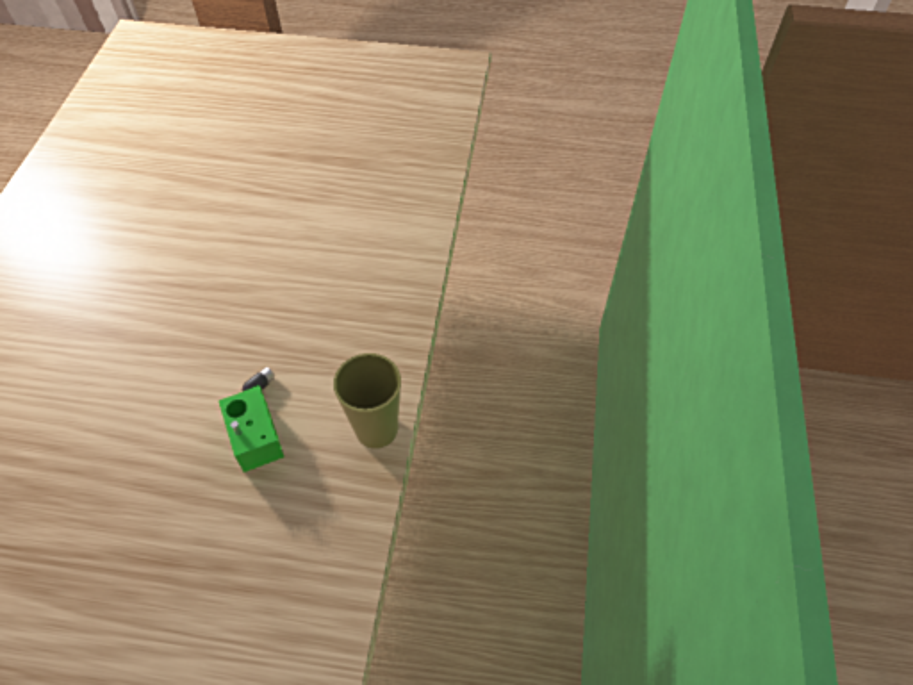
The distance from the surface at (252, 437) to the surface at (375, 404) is 151mm.
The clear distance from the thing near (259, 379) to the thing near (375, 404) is 122mm.
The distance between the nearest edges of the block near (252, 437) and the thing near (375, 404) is 84mm.
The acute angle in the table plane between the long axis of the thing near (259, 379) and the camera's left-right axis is 47°.
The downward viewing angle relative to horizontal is 56°.
